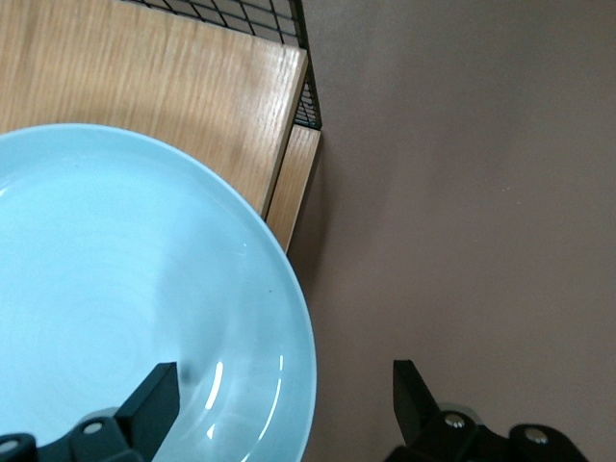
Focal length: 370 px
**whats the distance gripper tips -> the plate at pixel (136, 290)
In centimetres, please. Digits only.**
7.1

